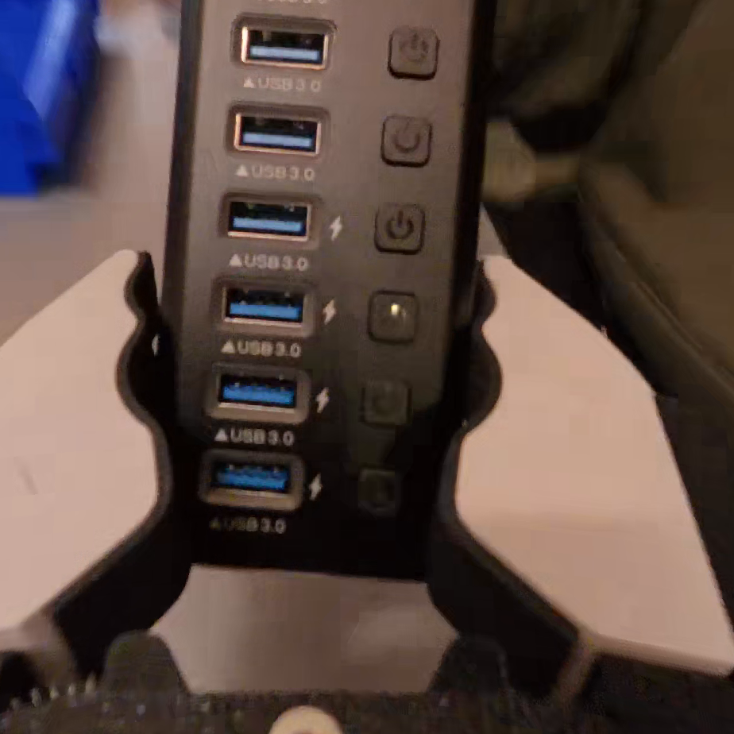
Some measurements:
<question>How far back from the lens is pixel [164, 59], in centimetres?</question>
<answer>Looks like 39 cm.</answer>
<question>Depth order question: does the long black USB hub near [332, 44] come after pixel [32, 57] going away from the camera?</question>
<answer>No.</answer>
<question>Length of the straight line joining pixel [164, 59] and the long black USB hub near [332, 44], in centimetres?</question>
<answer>Close to 35 cm.</answer>
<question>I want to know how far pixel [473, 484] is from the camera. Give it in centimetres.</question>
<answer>I'd say 8 cm.</answer>
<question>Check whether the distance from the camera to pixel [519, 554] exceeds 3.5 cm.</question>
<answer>Yes.</answer>
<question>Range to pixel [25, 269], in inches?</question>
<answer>11 in or so.</answer>
